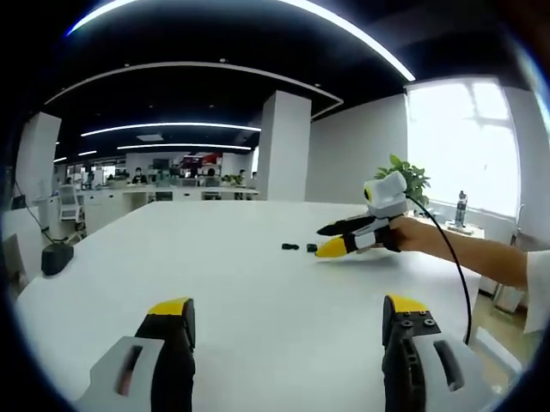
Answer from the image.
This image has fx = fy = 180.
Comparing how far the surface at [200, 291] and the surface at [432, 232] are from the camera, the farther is the surface at [432, 232].
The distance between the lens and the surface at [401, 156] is 6.8 feet.
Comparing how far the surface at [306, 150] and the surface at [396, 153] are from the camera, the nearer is the surface at [396, 153].
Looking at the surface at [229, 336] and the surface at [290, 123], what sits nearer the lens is the surface at [229, 336].
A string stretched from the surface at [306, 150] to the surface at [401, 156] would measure 5.5 feet.
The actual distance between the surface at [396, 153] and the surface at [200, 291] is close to 9.1 feet.
